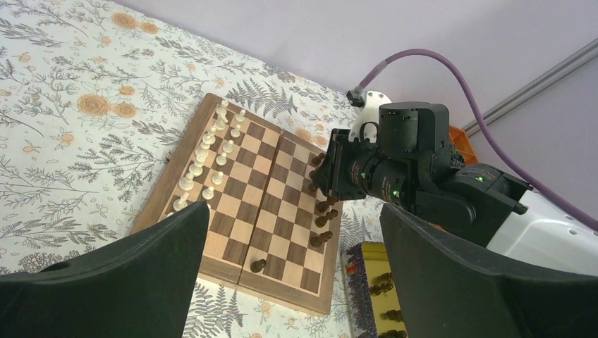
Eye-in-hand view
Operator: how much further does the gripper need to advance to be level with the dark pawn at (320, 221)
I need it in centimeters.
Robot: 17 centimeters forward.
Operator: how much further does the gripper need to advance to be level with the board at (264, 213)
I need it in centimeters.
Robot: 17 centimeters forward.
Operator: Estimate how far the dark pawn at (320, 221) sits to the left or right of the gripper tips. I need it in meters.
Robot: Just about 0.03 meters right.
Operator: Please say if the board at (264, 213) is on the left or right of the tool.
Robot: Left, no doubt.
